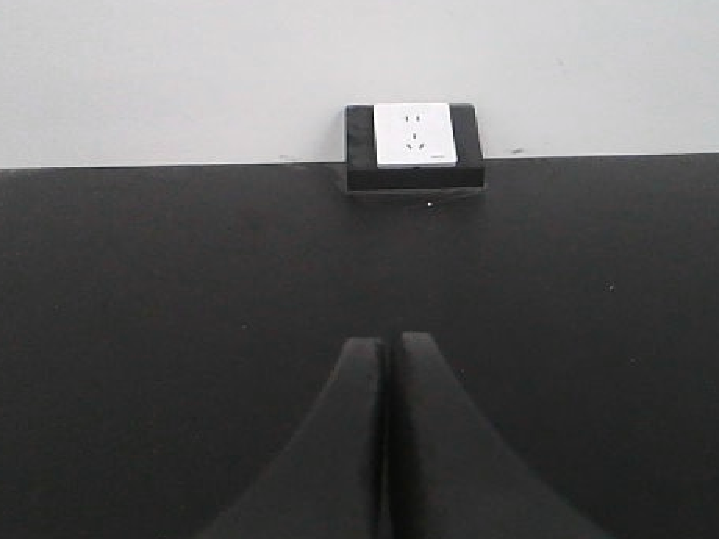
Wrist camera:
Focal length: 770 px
> How distant is the spot at pixel <205, 353> from the spot at pixel <139, 14>? Use cm. Round it. Don't use digits.
forty-three centimetres
> So how far away from us is the spot at pixel <591, 102> in this picture? Use cm. Round it. Don't use digits.
eighty-six centimetres
> How far is the spot at pixel <488, 291> from the spot at pixel <691, 458>? Use cm. Round it. Don't use digits.
twenty-one centimetres
> What's the z-distance of the spot at pixel <486, 247> from the camera? Use cm. Round it. Don't use digits.
sixty-eight centimetres
